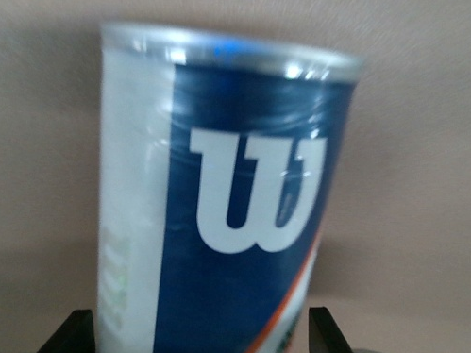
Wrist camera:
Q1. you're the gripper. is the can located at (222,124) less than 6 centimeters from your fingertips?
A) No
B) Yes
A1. A

